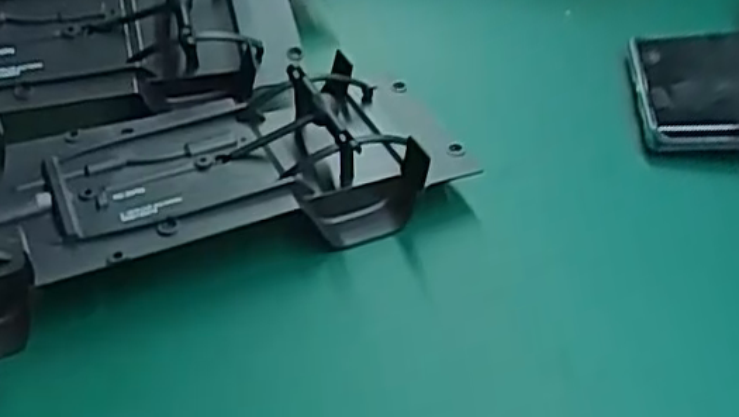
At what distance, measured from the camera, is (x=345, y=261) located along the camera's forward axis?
0.932 ft

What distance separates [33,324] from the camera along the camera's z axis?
249 mm

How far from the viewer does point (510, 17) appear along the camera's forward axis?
48.8 centimetres

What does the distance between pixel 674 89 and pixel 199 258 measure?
0.609 ft

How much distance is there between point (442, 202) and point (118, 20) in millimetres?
141

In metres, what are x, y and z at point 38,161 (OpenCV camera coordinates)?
(-0.109, -0.016, 0.283)

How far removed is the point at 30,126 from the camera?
0.982 feet

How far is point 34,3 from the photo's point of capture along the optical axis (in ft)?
1.055

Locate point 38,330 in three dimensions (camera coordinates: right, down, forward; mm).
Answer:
(-97, 36, 250)

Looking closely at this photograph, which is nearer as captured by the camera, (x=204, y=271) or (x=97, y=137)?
(x=204, y=271)

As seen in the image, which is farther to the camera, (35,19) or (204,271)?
(35,19)

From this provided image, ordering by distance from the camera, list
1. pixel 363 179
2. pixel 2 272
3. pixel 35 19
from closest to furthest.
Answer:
pixel 2 272
pixel 363 179
pixel 35 19

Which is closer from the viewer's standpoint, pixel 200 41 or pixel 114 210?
pixel 114 210

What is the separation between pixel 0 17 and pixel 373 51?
0.232 meters

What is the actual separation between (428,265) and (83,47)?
0.152 meters

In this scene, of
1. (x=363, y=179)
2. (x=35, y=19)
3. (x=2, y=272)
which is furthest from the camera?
(x=35, y=19)

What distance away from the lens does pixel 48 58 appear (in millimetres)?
315

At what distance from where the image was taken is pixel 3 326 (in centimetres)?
25.5

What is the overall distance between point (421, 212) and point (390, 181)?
0.015 metres

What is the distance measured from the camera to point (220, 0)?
0.356 m

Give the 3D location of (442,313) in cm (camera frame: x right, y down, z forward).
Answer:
(2.4, 3.5, 29.1)

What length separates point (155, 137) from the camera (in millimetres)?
293

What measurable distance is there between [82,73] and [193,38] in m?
0.044
